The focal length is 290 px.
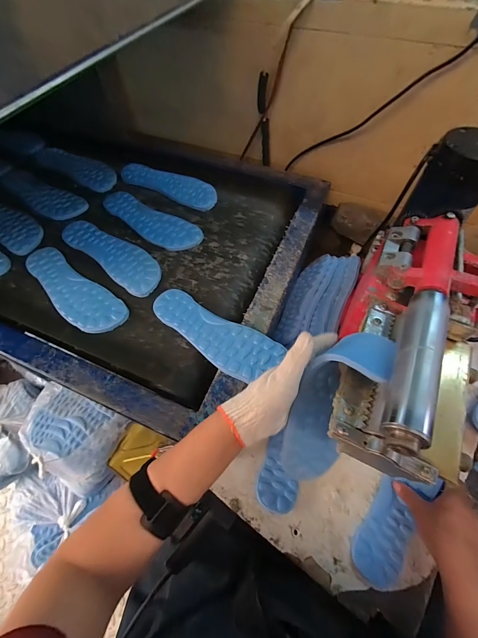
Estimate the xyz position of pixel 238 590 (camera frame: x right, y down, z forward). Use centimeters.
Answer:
(-0.1, 33.8, 36.1)

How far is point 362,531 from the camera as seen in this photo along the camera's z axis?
1.352 ft

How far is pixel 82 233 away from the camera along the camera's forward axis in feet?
1.88

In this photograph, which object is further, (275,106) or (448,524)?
(275,106)

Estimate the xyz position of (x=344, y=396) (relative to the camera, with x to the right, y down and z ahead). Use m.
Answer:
(0.112, 0.082, 0.307)

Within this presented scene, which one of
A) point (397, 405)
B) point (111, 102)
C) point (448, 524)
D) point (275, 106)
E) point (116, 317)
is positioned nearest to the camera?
point (397, 405)

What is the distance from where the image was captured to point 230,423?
0.991 ft

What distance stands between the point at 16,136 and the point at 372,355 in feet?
2.68

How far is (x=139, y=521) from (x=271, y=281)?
14.69 inches

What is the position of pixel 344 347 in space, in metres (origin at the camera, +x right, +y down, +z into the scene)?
(0.120, 0.032, 0.331)

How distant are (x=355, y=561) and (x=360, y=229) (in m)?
0.58

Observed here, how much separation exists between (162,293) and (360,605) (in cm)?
52.1

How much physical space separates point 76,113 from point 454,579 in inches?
40.48

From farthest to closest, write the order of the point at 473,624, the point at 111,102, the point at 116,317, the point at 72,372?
the point at 111,102
the point at 116,317
the point at 72,372
the point at 473,624

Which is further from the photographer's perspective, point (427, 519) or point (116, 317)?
point (116, 317)

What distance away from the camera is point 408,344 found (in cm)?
28.6

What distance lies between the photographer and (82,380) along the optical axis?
0.42 meters

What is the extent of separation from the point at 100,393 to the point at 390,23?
0.68 m

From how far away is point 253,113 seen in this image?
1.941 feet

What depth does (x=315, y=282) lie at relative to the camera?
1.911 feet

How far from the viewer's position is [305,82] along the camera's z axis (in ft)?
1.72

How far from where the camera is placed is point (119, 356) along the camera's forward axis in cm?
44.8

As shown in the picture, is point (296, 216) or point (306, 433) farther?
point (296, 216)
